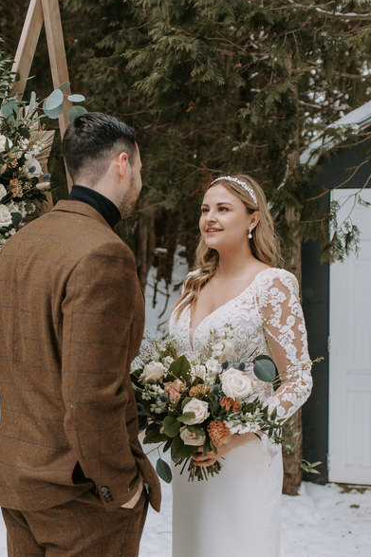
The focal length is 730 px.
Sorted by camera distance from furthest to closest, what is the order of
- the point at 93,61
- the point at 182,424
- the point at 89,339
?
the point at 93,61 → the point at 182,424 → the point at 89,339

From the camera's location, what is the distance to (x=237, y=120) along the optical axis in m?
5.21

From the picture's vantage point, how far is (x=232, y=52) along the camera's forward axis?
5252 mm

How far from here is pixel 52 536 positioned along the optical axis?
2019mm

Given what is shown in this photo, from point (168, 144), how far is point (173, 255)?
183 inches

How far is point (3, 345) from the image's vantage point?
80.2 inches

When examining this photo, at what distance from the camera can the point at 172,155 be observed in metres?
5.76

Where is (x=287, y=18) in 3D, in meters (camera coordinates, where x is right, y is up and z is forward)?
(0.70, 1.79, 5.02)

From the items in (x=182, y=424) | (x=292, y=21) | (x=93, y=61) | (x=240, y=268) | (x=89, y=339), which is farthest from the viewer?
(x=93, y=61)

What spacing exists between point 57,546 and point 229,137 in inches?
165

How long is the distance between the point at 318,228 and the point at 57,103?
305cm

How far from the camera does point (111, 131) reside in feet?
6.80

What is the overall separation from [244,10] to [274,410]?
3.38 metres

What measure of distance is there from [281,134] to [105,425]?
3751mm

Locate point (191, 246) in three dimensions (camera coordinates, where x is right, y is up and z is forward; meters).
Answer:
(0.08, 0.45, 10.22)

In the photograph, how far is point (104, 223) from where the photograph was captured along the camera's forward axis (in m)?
2.05

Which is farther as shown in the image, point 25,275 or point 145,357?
point 145,357

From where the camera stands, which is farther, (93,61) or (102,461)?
(93,61)

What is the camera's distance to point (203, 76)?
4.83m

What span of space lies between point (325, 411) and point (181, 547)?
3582 millimetres

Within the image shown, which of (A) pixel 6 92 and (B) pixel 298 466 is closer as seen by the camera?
(A) pixel 6 92

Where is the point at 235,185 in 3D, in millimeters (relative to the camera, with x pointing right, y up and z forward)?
(200, 371, 2910)

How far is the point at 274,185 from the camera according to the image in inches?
216
